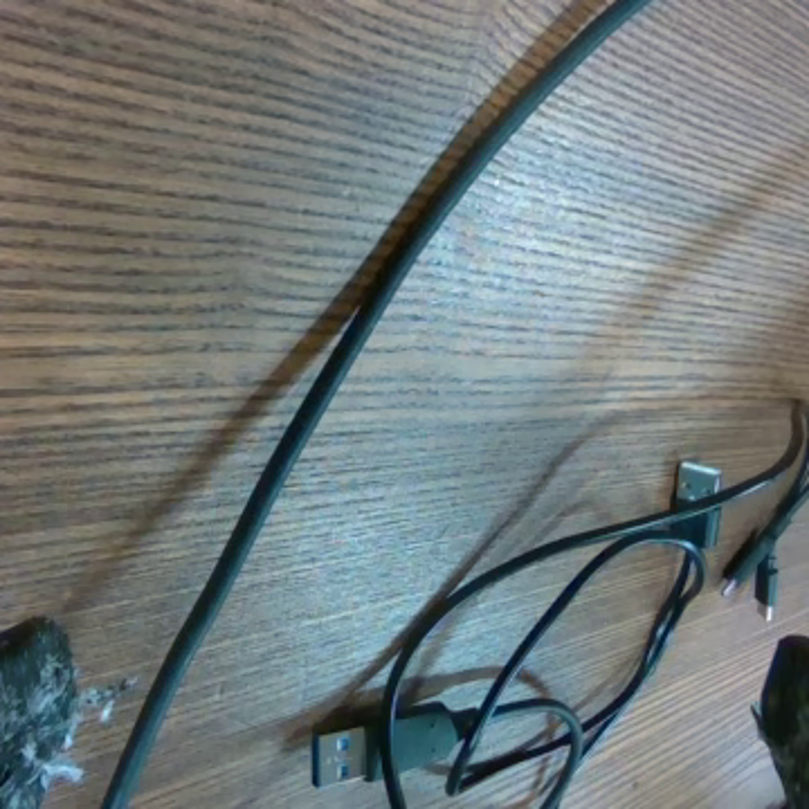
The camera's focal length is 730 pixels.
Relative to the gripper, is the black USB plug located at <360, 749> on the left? yes
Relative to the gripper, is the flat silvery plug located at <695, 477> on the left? no
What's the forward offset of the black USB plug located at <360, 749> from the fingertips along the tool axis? Roughly 2.2 in ahead of the tips.
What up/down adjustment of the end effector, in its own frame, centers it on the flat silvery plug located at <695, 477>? Move 2.0 in down.
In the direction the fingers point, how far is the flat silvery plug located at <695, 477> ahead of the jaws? Still 5.1 in.
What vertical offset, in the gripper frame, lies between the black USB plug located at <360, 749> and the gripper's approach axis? Offset is 3.4 in down.
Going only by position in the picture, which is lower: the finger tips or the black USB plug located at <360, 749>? In the picture, the black USB plug located at <360, 749> appears lower than the finger tips.
